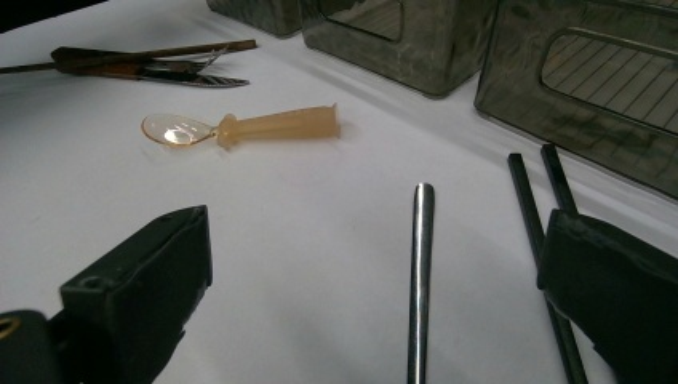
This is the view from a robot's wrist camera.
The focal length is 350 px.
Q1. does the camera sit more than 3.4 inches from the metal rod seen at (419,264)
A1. yes

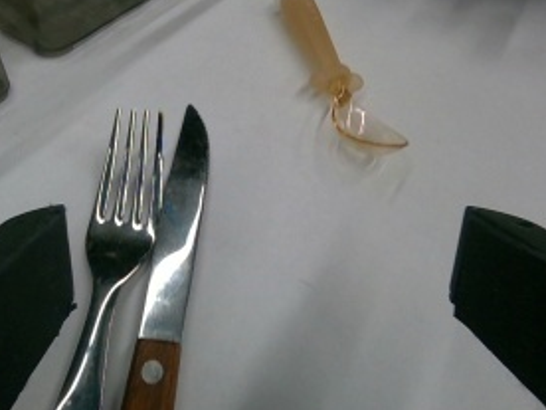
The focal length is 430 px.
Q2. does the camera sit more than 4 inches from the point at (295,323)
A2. yes

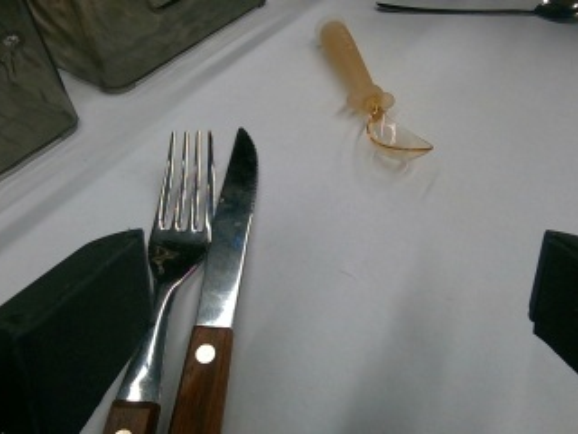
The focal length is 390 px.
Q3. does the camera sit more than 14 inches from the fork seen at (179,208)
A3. no

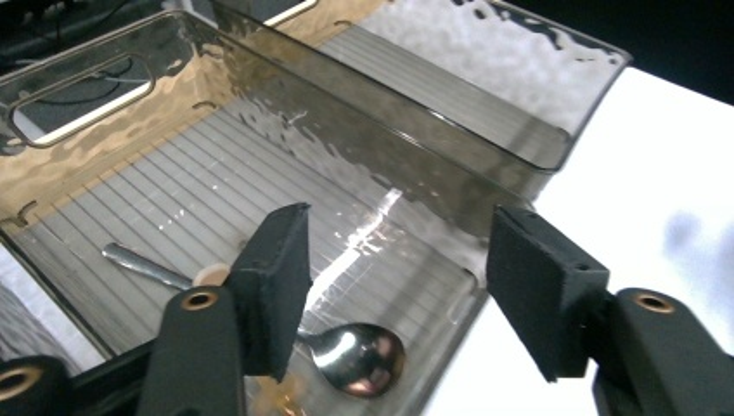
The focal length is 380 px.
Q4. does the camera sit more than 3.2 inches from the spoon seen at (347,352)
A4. yes

